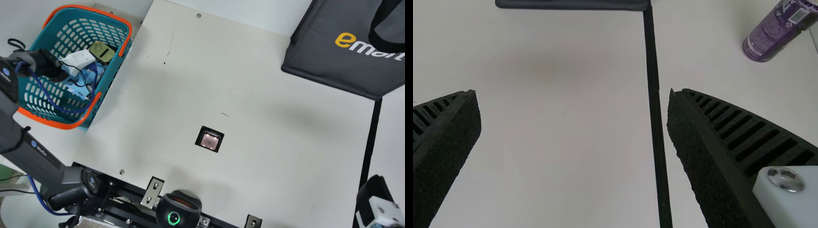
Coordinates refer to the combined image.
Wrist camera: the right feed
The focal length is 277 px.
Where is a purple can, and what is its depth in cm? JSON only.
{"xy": [776, 27], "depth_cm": 42.1}
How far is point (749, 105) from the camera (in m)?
0.46
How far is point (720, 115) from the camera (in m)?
0.09
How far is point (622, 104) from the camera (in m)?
0.46
